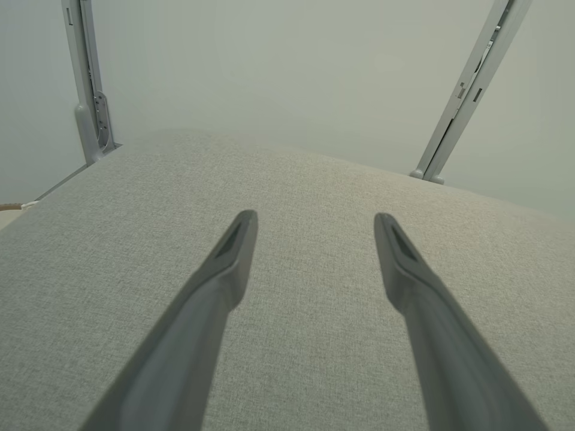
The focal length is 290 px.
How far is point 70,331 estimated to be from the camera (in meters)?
0.22

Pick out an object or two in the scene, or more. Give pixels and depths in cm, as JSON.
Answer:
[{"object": "wall posts", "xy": [471, 90], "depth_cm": 69.2}]

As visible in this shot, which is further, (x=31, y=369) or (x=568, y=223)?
(x=568, y=223)

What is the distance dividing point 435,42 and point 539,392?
2.336 ft

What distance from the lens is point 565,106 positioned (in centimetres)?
66.6

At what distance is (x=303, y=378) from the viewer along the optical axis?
21.9cm

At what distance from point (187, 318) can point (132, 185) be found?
0.34 meters

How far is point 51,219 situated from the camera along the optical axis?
0.30 meters

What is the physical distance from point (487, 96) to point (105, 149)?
44.46 inches

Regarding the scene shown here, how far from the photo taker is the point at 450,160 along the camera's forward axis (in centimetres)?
81.5

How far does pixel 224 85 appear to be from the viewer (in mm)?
803

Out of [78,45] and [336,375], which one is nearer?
[336,375]

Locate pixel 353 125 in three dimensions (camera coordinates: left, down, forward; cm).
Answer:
(-18.8, -25.5, 80.3)

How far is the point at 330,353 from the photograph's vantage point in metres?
0.23

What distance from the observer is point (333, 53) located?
702 mm

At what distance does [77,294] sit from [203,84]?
714 millimetres

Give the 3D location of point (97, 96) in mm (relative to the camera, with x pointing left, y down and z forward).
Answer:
(566, -357, 875)

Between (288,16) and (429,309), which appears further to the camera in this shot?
(288,16)
